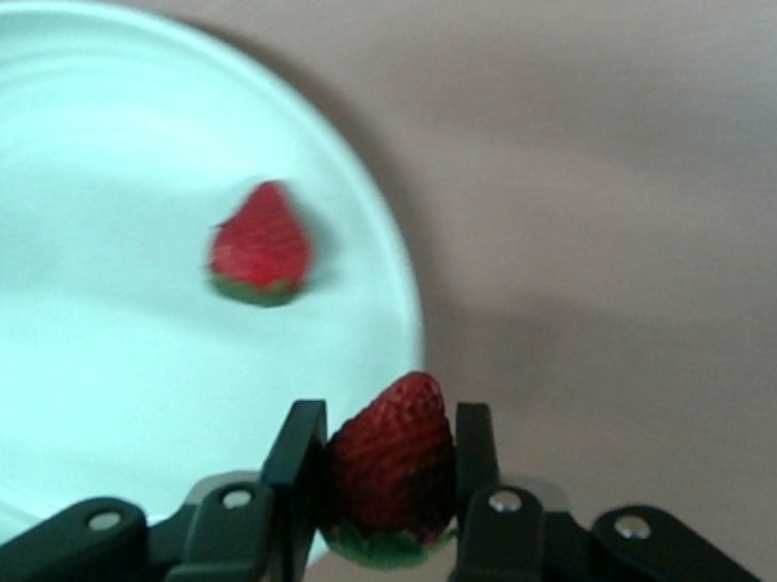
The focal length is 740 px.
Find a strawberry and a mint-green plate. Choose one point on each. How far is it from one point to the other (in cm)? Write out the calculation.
Strawberry: pixel (392, 462), depth: about 13.8 cm
Mint-green plate: pixel (70, 112), depth: about 22.0 cm
Gap in the image plane: about 12.7 cm
Depth gap = 22.0 - 13.8 = 8.2 cm
Distance = sqrt(gap in the image plane^2 + depth gap^2) = sqrt(12.7^2 + 8.2^2) = 15.1 cm
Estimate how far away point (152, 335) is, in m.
0.239
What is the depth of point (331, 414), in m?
0.238
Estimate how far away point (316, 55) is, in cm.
22.1
